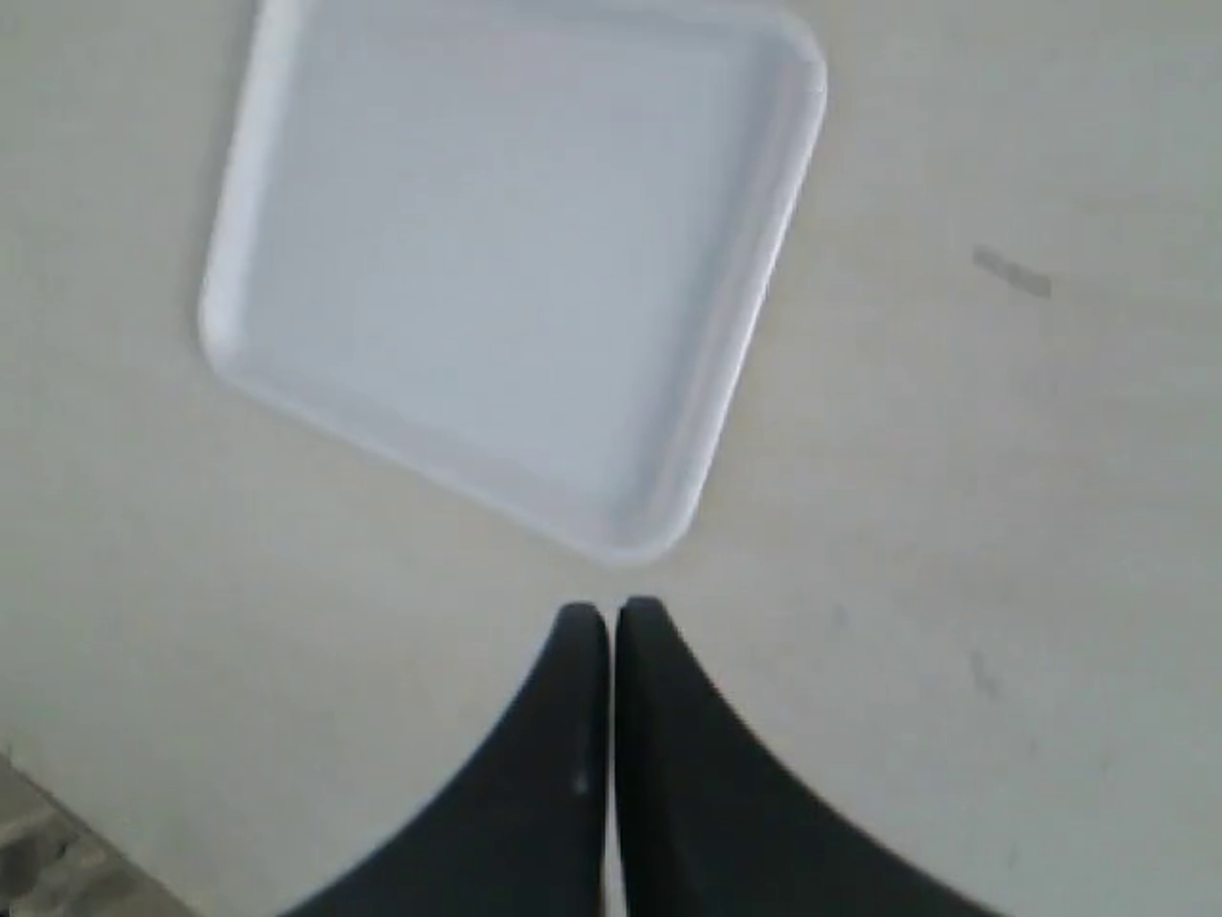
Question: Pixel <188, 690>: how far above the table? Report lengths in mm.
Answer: 0

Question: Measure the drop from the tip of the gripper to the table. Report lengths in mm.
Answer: 178

